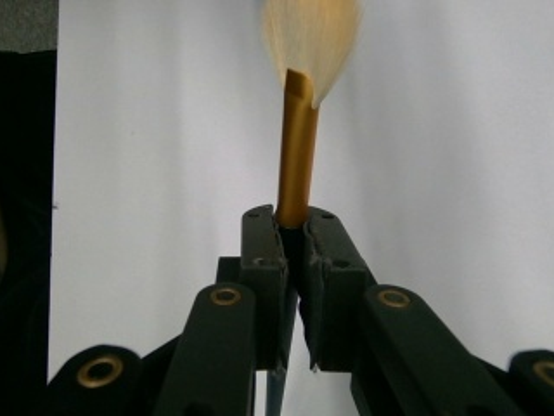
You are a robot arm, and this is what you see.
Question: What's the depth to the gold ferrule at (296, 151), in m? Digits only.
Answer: 0.091

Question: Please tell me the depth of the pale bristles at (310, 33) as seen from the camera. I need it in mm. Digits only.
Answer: 81

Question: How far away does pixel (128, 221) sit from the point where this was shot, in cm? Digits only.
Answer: 19.6

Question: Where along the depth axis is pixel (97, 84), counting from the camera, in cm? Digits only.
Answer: 21.4

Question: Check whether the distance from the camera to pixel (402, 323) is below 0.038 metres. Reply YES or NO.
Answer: NO

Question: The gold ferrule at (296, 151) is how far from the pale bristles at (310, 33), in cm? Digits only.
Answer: 2.6

